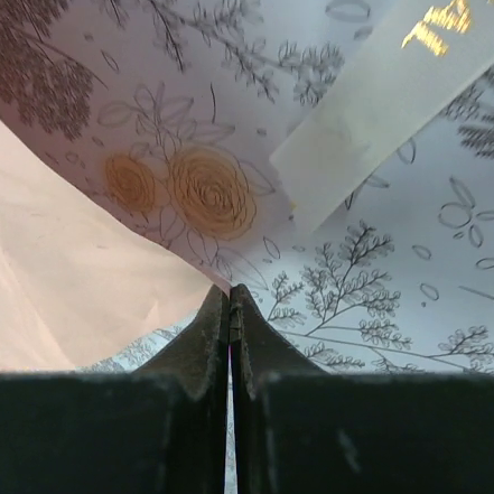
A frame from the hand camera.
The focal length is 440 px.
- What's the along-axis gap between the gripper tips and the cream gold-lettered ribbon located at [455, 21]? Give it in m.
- 0.021 m
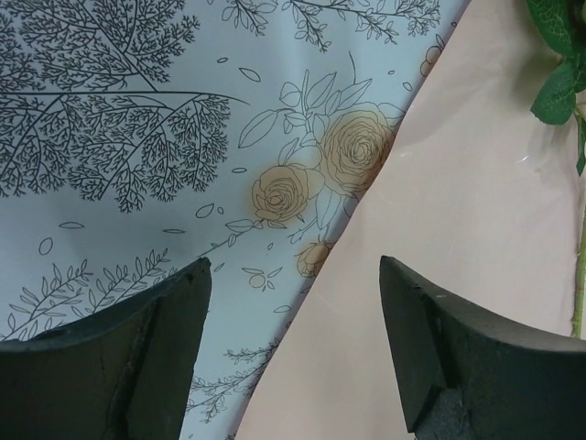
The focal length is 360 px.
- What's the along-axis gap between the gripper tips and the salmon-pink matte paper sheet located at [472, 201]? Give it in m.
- 0.057 m
